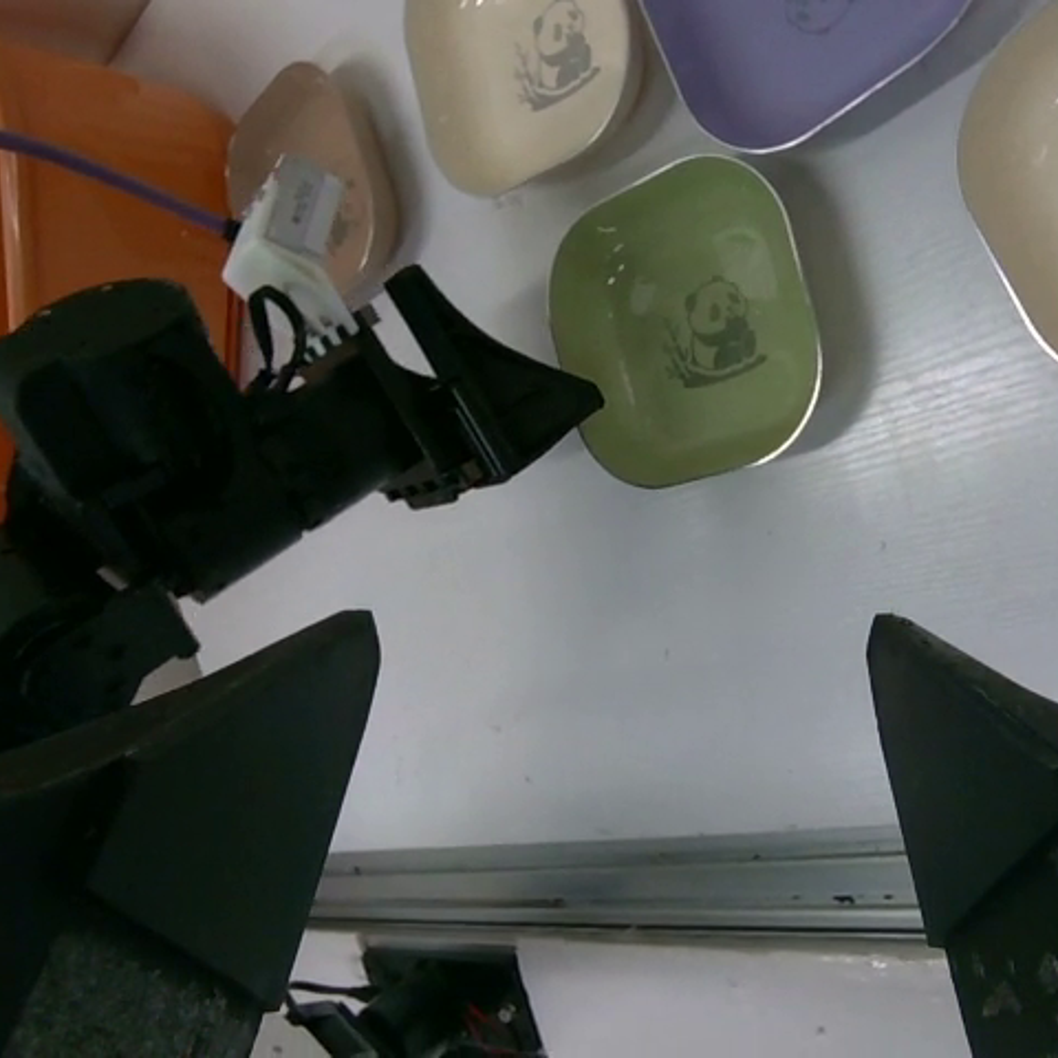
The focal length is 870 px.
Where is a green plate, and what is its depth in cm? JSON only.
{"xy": [679, 298], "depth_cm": 44.2}
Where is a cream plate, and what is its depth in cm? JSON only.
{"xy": [527, 82], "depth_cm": 46.8}
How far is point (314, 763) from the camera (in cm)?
12.3
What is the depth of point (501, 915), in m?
0.630
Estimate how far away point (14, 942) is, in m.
0.066
